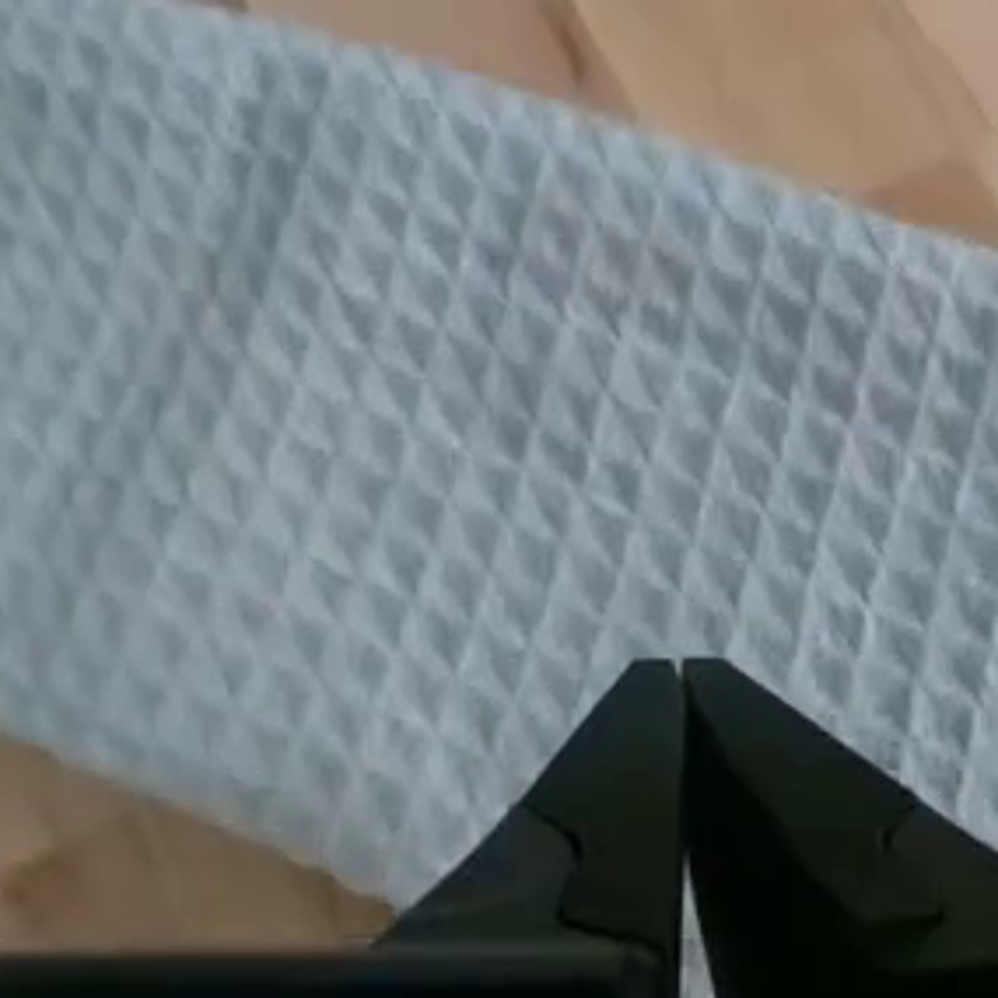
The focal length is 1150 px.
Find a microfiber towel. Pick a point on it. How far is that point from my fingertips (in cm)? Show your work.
Where the fingertips would meet: pixel (706, 712), depth ≈ 10.9 cm
Microfiber towel: pixel (169, 369), depth ≈ 15.1 cm
Forward = object depth - fingertip depth = 15.1 - 10.9 = 4.2 cm
Right of the fingertips ≈ -6.7 cm
Down from the fingertips ≈ -3.8 cm
Total distance = √(forward² + right² + down²) = √(4.2² + (-6.7)² + (-3.8)²) = 8.8 cm
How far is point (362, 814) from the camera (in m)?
0.138
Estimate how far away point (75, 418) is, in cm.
15.1
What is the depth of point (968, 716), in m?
0.137
